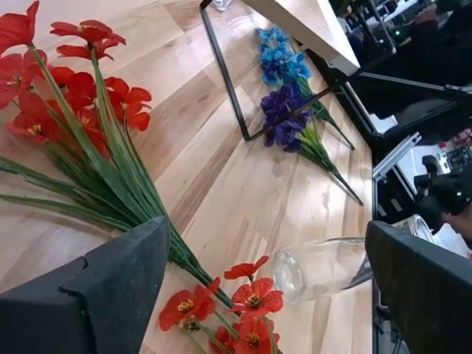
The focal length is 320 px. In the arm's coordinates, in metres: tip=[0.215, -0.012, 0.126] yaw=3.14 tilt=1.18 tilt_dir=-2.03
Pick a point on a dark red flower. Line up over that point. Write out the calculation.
Dark red flower: pixel (257, 300)
Where the gripper would land: (89, 308)
Offset right in the picture ≈ 0.077 m
Offset up in the picture ≈ 0.008 m
Picture right, in the arm's axes = (cos(yaw), sin(yaw)) = (cos(3.14), sin(3.14)) = (-1.000, 0.002)
Picture up, in the arm's axes = (-sin(yaw), cos(yaw)) = (-0.002, -1.000)
Move = offset right × picture right + offset up × picture up = 0.077 × (-1.000, 0.002) + 0.008 × (-0.002, -1.000) = (-0.077, -0.008) m
New position = tip + move = (0.215, -0.012) + (-0.077, -0.008) = (0.138, -0.020) m
Length of the move = √((-0.077)² + (-0.008)²) = 0.077 m
Already lined up (within 0.02 m)? 0.077 ≥ 0.02, so no
